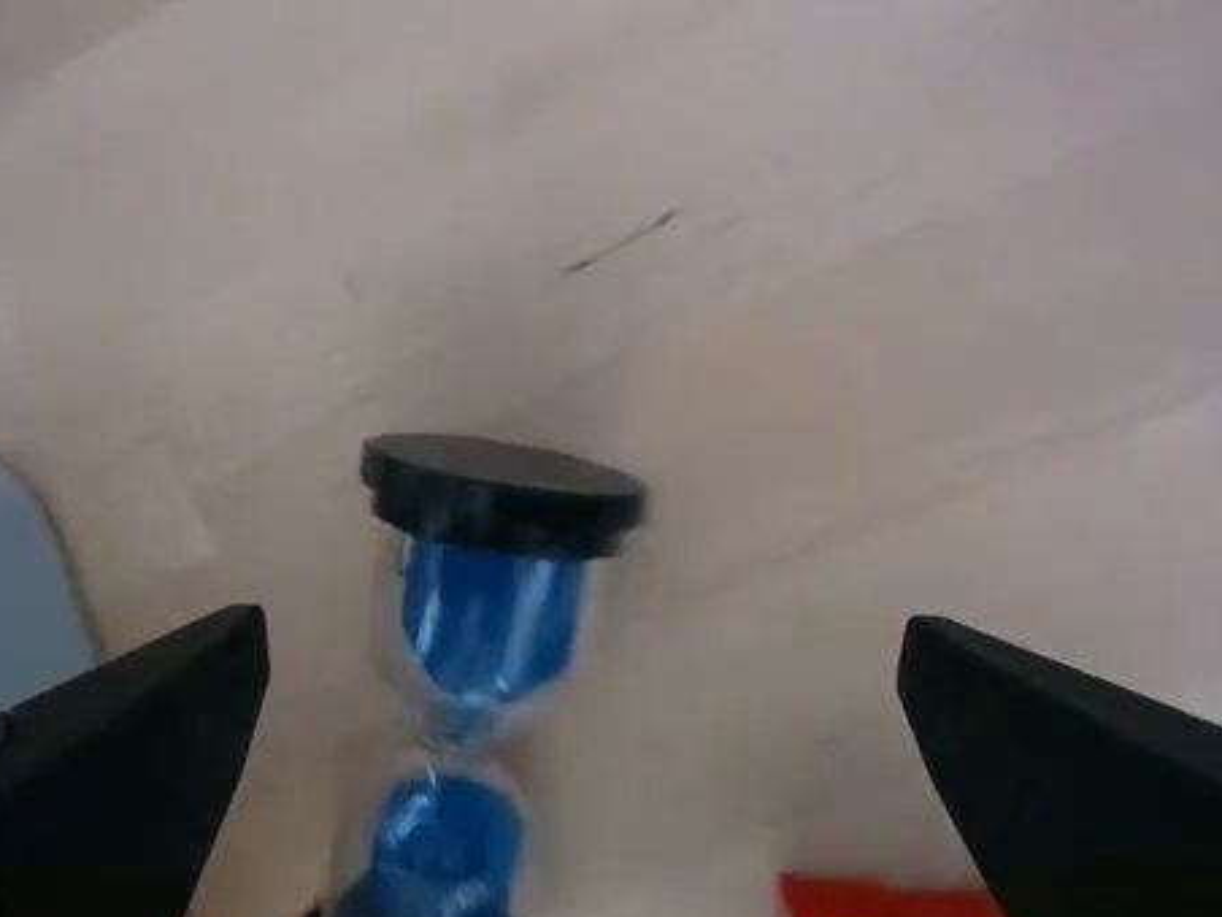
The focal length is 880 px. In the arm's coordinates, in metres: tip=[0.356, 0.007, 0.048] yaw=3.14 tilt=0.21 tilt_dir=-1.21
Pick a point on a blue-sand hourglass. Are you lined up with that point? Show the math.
Blue-sand hourglass: pixel (509, 515)
Going straight down, the gripper lands at: (576, 593)
Gap right in the picture ≈ -0.009 m
Gap up in the picture ≈ 0.014 m
Picture right, in the arm's axes = (cos(yaw), sin(yaw)) = (cos(3.14), sin(3.14)) = (-1.000, 0.002)
Picture up, in the arm's axes = (-sin(yaw), cos(yaw)) = (-0.002, -1.000)
Move = gap right × picture right + gap up × picture up = -0.009 × (-1.000, 0.002) + 0.014 × (-0.002, -1.000) = (0.009, -0.014) m
Goal = tip + move = (0.356, 0.007) + (0.009, -0.014) = (0.365, -0.007) m
Distance to move = √(0.009² + (-0.014)²) = 0.017 m
Lined up (within 0.02 m)? 0.017 < 0.02, so yes
